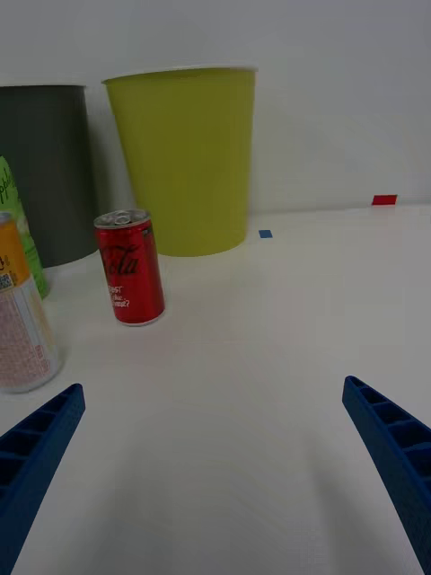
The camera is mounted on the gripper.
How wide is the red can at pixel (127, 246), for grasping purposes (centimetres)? 4.9 centimetres wide.
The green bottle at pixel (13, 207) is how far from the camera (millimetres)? I'd say 369 millimetres.
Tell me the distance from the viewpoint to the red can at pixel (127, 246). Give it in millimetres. Its depth is about 311 millimetres.
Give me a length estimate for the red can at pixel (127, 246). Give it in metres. Somewhere around 0.113 metres.
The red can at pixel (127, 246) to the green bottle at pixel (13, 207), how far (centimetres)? My estimate is 15.5 centimetres.
